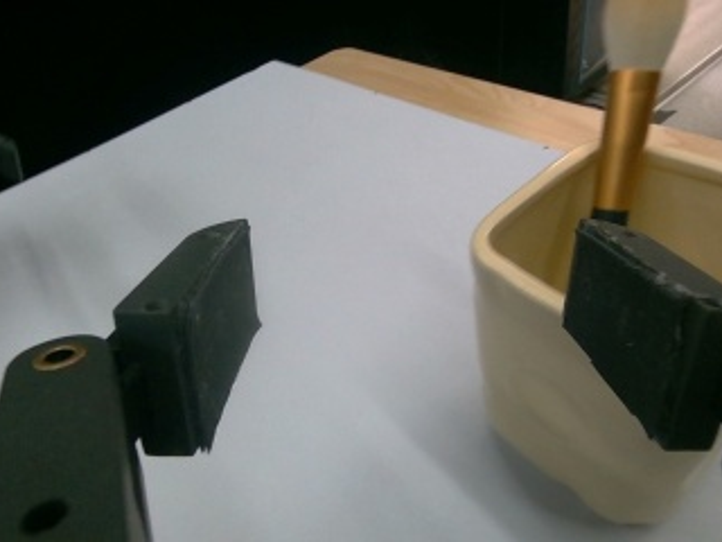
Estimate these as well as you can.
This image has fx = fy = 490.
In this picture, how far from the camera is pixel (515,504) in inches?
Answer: around 7.7 in
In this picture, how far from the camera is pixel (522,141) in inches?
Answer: around 15.1 in
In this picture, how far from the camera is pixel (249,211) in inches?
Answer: around 15.6 in
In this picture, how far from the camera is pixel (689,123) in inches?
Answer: around 58.3 in
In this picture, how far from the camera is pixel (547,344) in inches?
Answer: around 5.5 in
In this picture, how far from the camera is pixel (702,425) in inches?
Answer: around 3.0 in
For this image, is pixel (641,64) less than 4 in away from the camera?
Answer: no
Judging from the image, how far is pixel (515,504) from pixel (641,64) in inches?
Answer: around 6.7 in
